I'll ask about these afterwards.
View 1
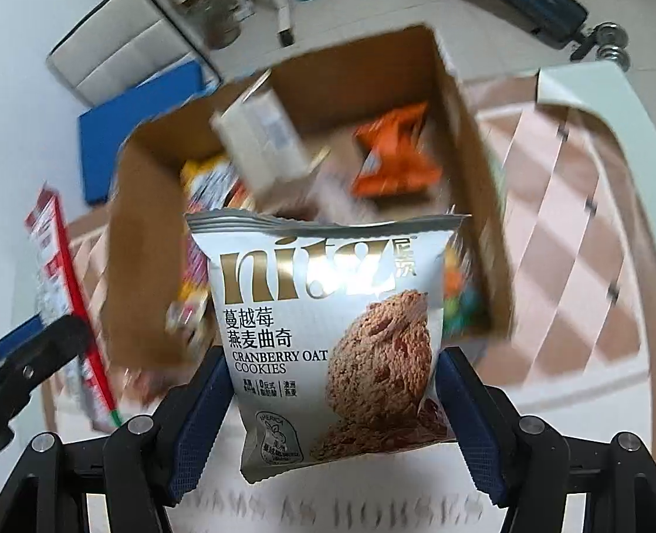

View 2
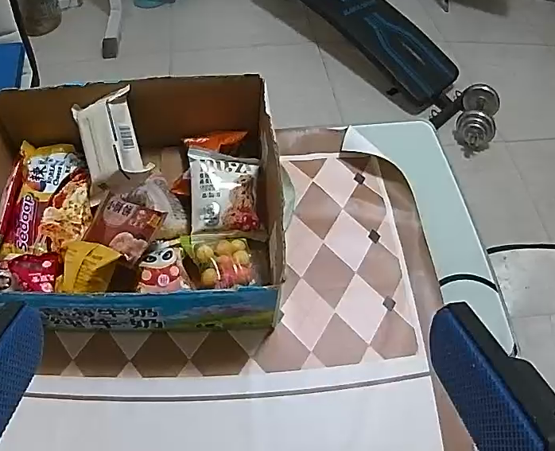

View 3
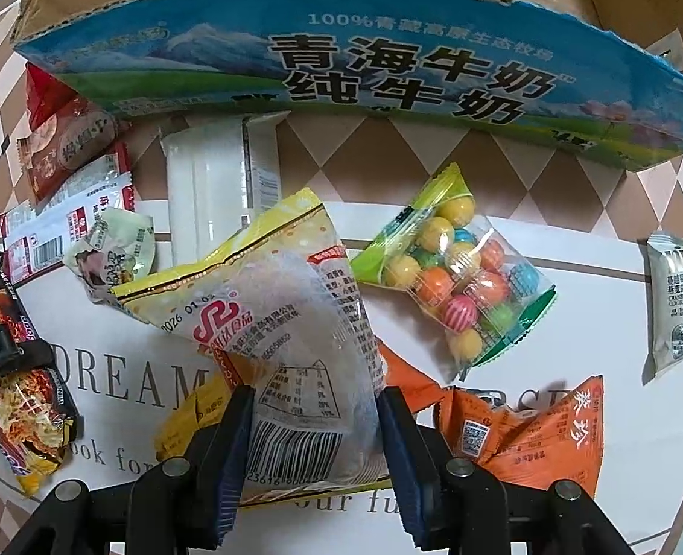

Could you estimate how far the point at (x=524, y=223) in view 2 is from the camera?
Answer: About 1471 mm from the camera.
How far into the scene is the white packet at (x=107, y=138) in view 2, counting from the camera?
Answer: 497 mm, roughly.
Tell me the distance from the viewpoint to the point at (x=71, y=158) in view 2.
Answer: Roughly 558 mm from the viewpoint.
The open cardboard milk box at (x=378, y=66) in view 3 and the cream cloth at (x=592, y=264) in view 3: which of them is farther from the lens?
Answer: The cream cloth, by depth.
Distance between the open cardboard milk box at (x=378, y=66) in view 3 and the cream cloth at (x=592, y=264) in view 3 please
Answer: Roughly 169 mm in a straight line.
